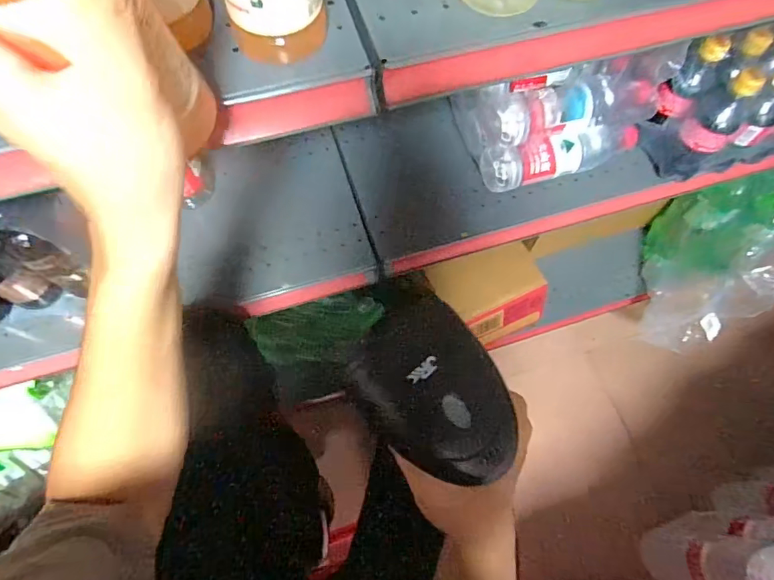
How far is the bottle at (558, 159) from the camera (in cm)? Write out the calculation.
Edges: (480, 174), (639, 133)
True span ≈ 22.8 cm
Span in the image = √((639 - 480)² + (174 - 133)²) = 164 px
Focal length ≈ 470 px
Depth = focal length · true span / span in the image = 470 · 22.8 / 164 = 65.3 cm
